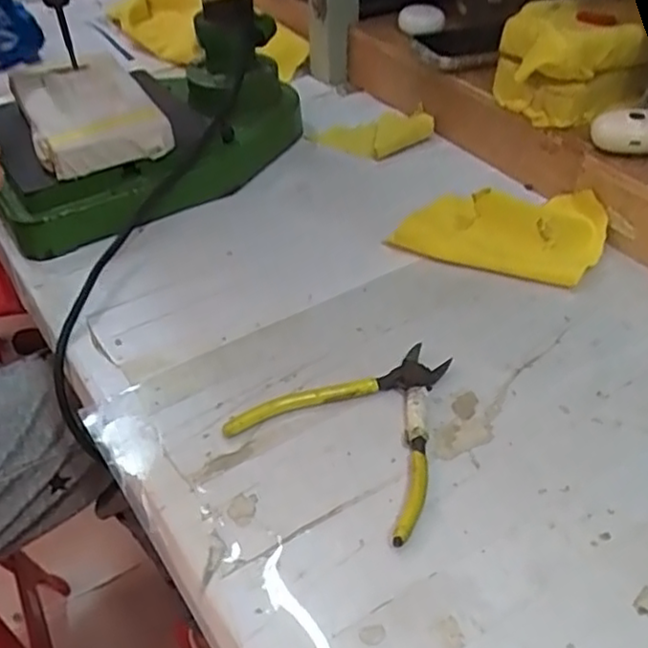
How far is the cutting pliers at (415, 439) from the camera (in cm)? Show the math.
Opposite edges: (231, 417), (411, 534)
Physical span parallel to the image plane ≈ 13.6 cm
Span in pixels = sqrt((411 - 231)^2 + (534 - 417)^2) = 215 px
Focal length ≈ 680 px
Depth = focal length * physical span / span in pixels = 680 * 13.6 / 215 = 43.0 cm
